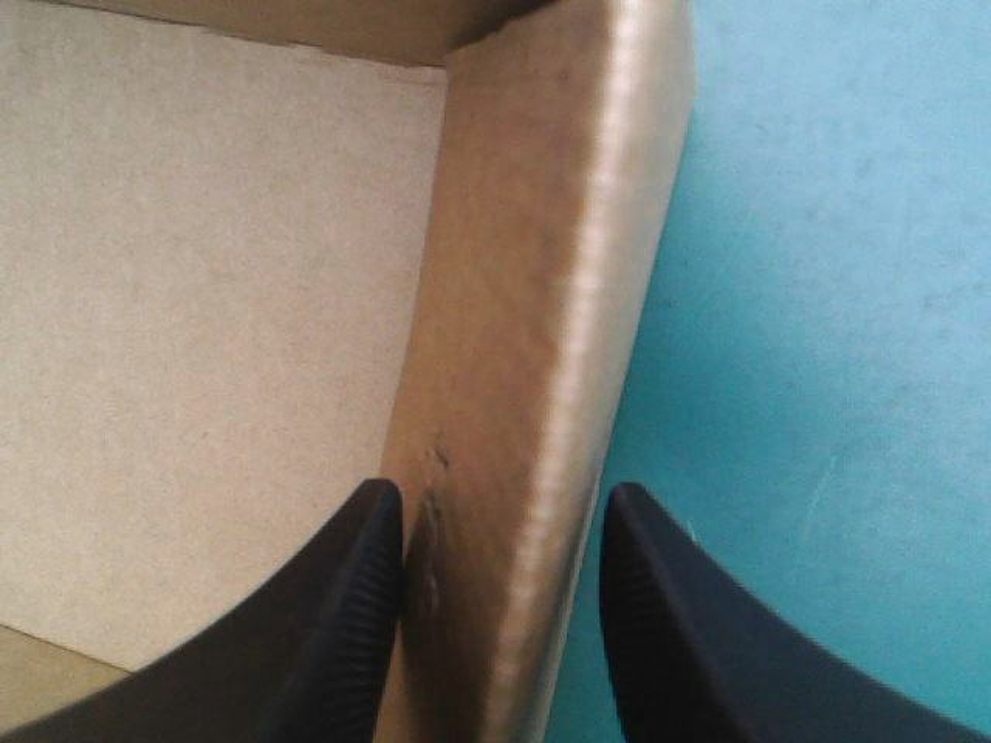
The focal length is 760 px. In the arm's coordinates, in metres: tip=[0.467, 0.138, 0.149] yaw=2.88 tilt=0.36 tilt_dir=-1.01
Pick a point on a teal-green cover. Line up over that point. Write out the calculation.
Teal-green cover: pixel (836, 310)
Spot straight below the gripper: (502, 536)
Error right in the image: about 0.056 m
Error up in the image: about 0.035 m
Image right, in the arm's axes = (cos(yaw), sin(yaw)) = (cos(2.88), sin(2.88)) = (-0.966, 0.259)
Image up, in the arm's axes = (-sin(yaw), cos(yaw)) = (-0.259, -0.966)
Move = error right * image right + error up * image up = 0.056 * (-0.966, 0.259) + 0.035 * (-0.259, -0.966) = (-0.063, -0.019) m
Target = tip + move = (0.467, 0.138) + (-0.063, -0.019) = (0.404, 0.119) m
Length of the move = sqrt((-0.063)^2 + (-0.019)^2) = 0.066 m
Lined up before the move (within 0.02 m)? 0.066 >= 0.02, so no
